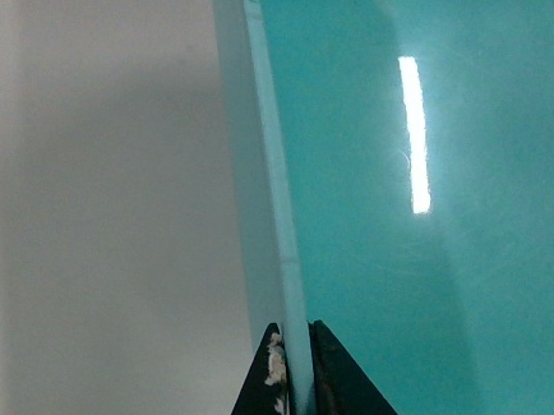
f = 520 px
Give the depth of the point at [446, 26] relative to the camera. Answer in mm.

It's 234 millimeters away.

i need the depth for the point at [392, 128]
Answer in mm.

217 millimeters.

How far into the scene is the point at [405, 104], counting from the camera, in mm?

About 220 millimeters from the camera.

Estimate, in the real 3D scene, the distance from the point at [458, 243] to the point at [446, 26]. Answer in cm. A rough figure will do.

Close to 10 centimeters.

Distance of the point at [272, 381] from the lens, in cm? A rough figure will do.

It's about 8 centimeters away.

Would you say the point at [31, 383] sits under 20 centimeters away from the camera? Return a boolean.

False

